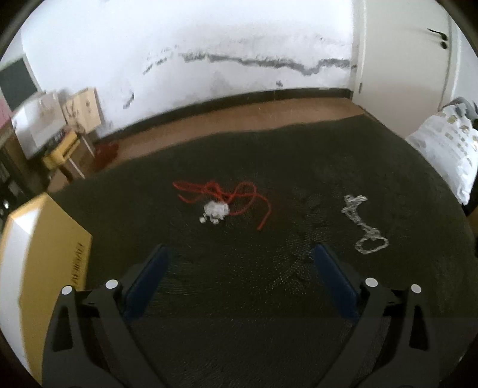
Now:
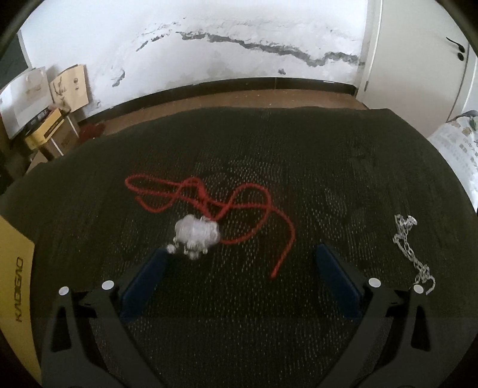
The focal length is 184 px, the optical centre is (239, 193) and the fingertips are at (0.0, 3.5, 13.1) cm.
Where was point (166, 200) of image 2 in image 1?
[196, 194]
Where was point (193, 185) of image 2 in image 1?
[212, 185]
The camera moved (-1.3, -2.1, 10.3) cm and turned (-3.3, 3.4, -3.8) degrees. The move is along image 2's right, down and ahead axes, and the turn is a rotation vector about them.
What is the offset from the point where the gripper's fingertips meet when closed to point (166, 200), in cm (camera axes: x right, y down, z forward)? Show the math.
Same point in image 1: (196, 194)
Lens distortion: too large to triangulate
Depth: about 14.0 cm
Right of the camera: about -5.9 cm
Down from the camera: about 0.6 cm
From the fingertips = (right, down, depth) - fingertips = (-5.9, 0.6, 14.0) - (0.0, 3.5, 13.1) = (-5.9, -2.9, 0.9) cm
If I closed now, would that point be between the fingertips? no
